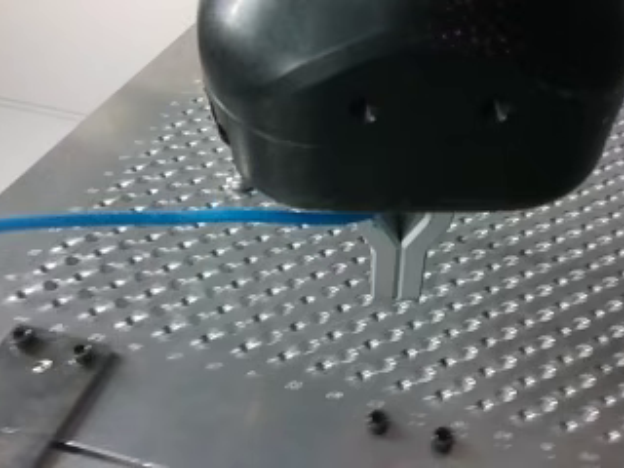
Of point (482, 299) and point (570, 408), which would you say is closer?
point (570, 408)

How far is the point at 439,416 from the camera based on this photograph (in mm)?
272

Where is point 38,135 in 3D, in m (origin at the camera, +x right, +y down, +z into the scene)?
(-0.729, -0.262, 1.647)

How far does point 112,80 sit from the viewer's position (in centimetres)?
161.8

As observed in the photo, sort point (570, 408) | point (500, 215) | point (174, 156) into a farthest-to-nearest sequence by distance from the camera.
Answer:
point (174, 156) > point (500, 215) > point (570, 408)

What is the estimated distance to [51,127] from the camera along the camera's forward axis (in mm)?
1678

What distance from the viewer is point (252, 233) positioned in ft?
1.193

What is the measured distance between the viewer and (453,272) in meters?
0.347

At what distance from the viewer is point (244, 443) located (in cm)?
25.8

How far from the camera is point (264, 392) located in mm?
277

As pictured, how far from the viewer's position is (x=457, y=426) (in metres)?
0.269

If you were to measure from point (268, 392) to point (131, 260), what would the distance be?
0.119 metres

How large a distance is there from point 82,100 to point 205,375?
5.155 ft

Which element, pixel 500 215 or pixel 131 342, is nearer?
pixel 131 342

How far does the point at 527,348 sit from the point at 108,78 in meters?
1.536

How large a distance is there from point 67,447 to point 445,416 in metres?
0.165

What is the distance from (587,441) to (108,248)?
0.270 m

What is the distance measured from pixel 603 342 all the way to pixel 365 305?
0.132 meters

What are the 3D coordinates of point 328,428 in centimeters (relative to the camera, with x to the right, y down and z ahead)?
(0.7, 8.7, 26.5)

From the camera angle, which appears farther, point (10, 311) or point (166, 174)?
point (166, 174)

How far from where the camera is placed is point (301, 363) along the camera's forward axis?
0.956 feet

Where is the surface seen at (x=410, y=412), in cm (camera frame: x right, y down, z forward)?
(4.6, 8.3, 27.3)

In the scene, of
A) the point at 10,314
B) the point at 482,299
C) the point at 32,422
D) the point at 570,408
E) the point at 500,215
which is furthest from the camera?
the point at 500,215
